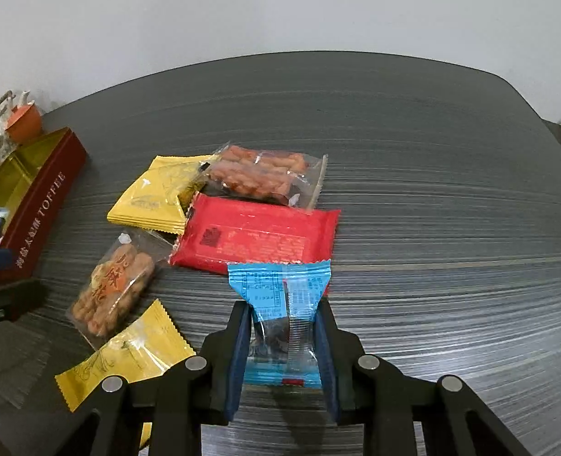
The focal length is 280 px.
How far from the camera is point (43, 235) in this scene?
0.734 ft

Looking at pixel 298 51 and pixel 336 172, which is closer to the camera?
pixel 336 172

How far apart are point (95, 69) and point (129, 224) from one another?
0.439 meters

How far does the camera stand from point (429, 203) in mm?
206

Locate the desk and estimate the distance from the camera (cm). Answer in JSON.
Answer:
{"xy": [442, 201], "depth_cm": 20.5}

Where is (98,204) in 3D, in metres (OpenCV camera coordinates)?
(-0.185, -0.025, 0.243)

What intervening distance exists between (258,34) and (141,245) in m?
0.370

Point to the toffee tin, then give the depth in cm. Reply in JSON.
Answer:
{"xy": [45, 206], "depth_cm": 22.6}

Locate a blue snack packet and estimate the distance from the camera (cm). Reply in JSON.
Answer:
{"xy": [283, 306], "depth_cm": 10.8}

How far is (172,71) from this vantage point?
40.8cm

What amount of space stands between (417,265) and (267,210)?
111 mm

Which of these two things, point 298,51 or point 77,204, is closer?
point 77,204

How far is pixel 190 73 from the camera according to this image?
0.385 meters

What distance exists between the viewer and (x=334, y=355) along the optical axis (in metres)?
0.081

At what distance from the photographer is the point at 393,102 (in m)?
0.283

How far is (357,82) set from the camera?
31.3 centimetres

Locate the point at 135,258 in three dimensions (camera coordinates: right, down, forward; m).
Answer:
(-0.104, 0.021, 0.182)

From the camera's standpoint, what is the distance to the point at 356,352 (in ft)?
0.269

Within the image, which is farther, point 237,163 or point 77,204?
point 77,204

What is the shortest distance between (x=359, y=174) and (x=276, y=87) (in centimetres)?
17.4
